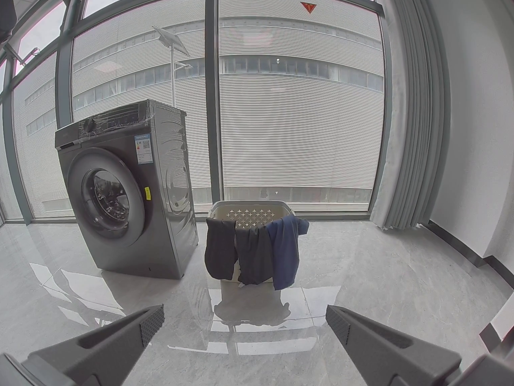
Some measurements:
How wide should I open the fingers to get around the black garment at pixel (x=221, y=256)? roughly 12.2 cm
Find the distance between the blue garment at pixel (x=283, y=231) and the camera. roughly 66.8 cm
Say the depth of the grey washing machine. roughly 59.0 cm
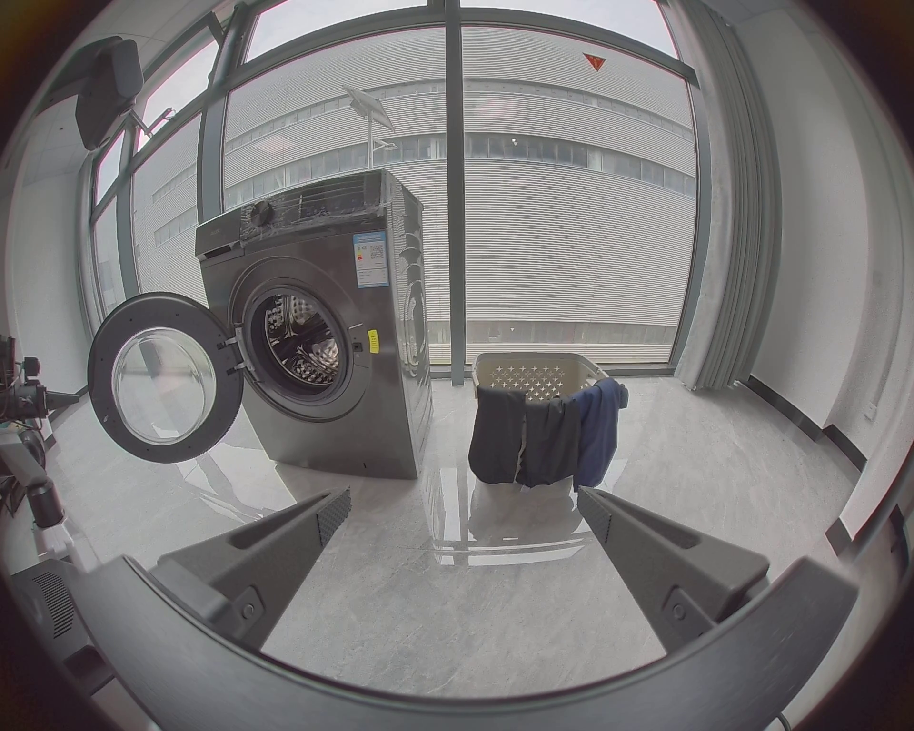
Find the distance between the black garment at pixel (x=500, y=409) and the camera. roughly 57.1 cm
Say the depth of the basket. roughly 82.6 cm
